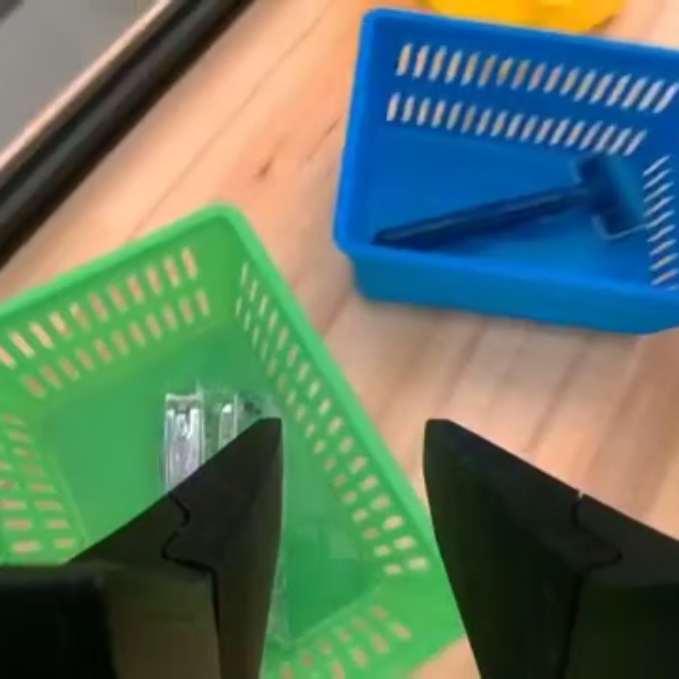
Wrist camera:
Relative to the blue basket near (x=491, y=102), is steering to the left a move toward or away from it?
Options: toward | away from

away from

To move the blue basket near (x=491, y=102) farther from the middle of the picture, which way would it have to go, right or left?
Options: left | right

right

